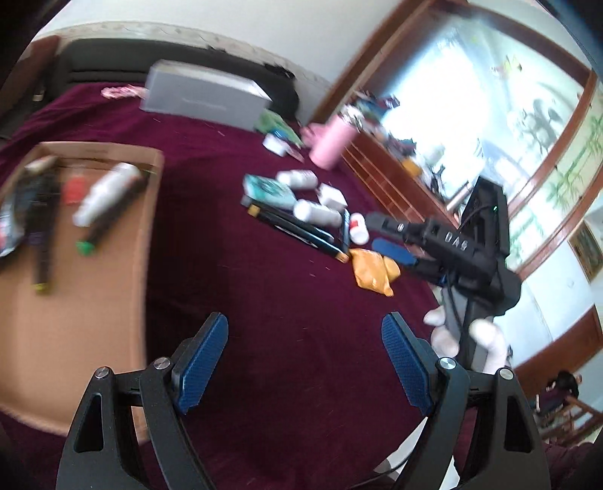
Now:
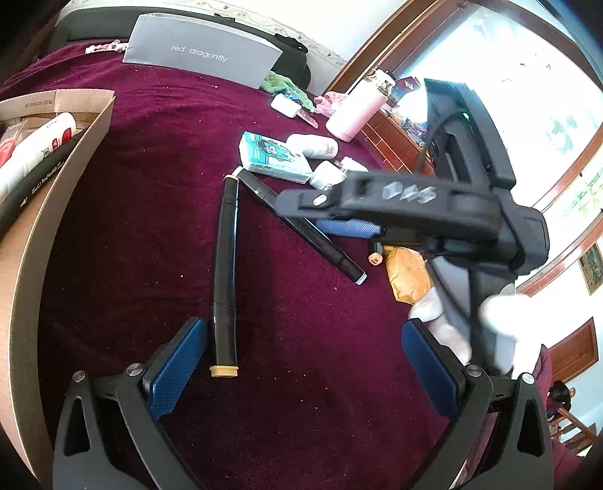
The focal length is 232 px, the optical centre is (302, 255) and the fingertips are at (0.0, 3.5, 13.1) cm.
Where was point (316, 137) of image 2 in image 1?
[300, 172]
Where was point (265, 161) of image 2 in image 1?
[263, 197]
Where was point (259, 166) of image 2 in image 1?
[260, 200]
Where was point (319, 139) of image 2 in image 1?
[303, 173]
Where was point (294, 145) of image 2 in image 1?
[283, 182]
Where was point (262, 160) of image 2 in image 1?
[261, 196]
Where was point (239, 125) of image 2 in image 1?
[242, 168]
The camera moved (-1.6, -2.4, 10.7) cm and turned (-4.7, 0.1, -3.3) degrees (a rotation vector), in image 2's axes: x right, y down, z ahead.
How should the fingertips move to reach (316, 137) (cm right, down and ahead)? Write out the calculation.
Same point in image 1: (300, 172)
Lens distortion: too large to triangulate
Depth ≈ 27.4 cm
Right of the camera ≈ 1.8 cm
Down from the camera ≈ -15.3 cm
Offset = (right, down, depth) - fingertips = (1.8, -15.3, 27.4) - (0.0, 3.5, 13.1) = (1.8, -18.8, 14.3) cm
Between the fingers? no
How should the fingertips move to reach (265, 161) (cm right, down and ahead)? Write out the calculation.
Same point in image 1: (263, 197)
Lens distortion: too large to triangulate
Depth ≈ 19.7 cm
Right of the camera ≈ -3.3 cm
Down from the camera ≈ -8.5 cm
Offset = (right, down, depth) - fingertips = (-3.3, -8.5, 19.7) - (0.0, 3.5, 13.1) = (-3.3, -12.0, 6.6) cm
Between the fingers? no
